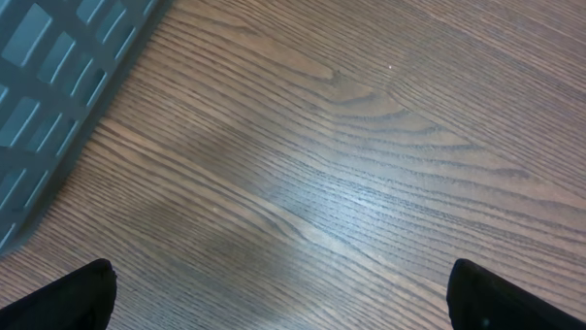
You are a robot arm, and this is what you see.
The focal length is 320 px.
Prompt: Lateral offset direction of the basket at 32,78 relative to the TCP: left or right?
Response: That's left.

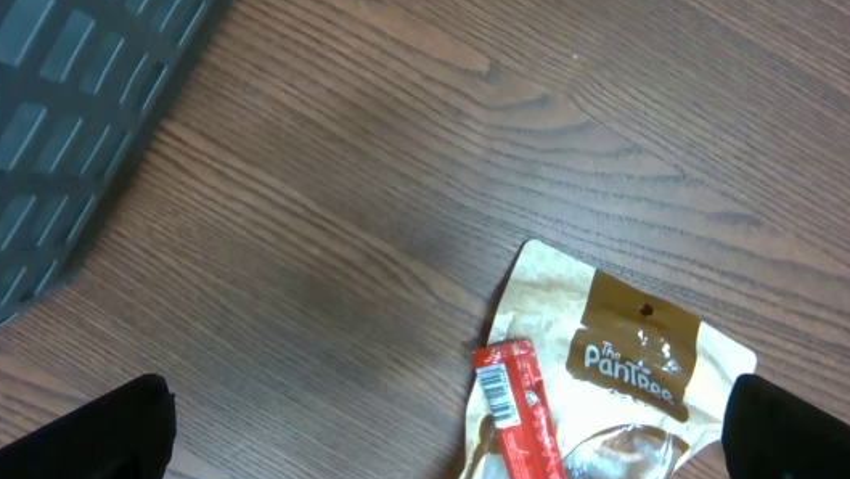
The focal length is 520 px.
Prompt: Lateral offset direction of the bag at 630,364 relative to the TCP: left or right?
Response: That's right.

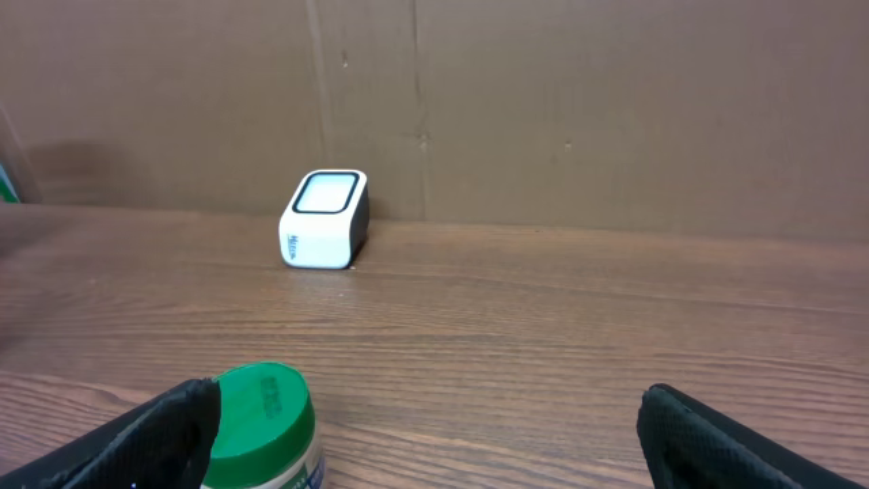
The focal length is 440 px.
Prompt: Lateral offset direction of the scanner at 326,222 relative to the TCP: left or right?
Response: That's left.

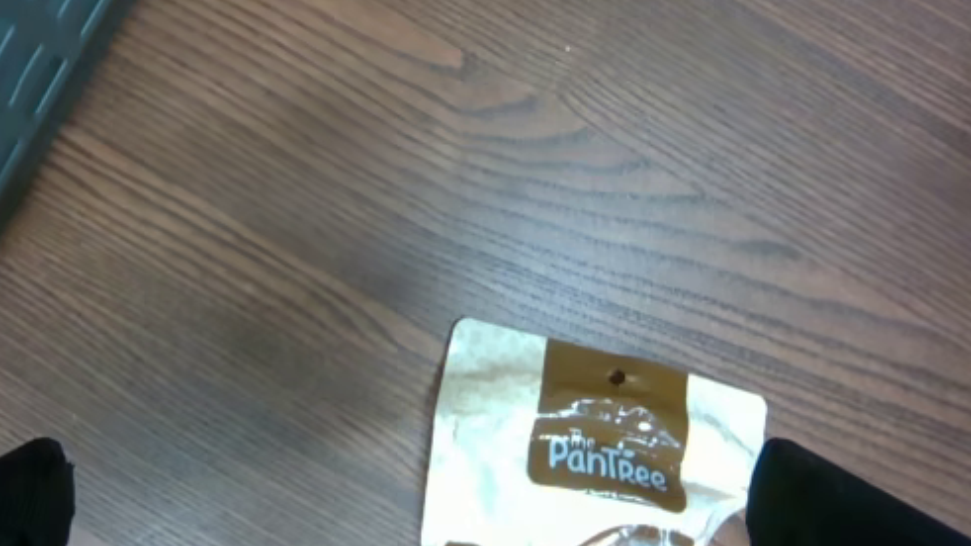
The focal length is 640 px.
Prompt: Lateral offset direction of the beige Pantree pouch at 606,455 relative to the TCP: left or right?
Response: That's right.

